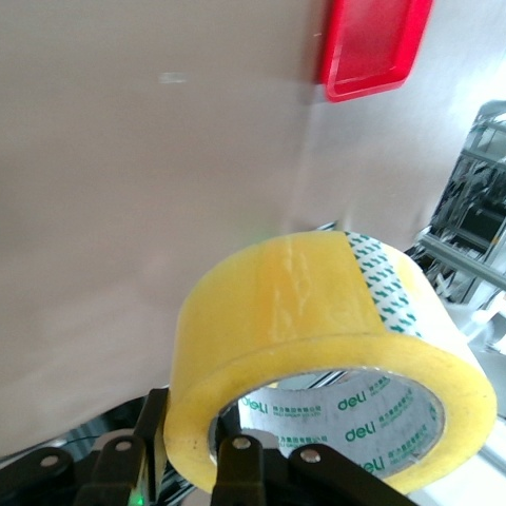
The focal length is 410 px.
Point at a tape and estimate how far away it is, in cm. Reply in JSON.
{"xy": [298, 305], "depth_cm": 11.4}
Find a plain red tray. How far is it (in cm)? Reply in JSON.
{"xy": [374, 37], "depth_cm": 72.4}
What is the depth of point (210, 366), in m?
0.115
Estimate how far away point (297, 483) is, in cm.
10.6
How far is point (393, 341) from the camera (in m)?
0.105
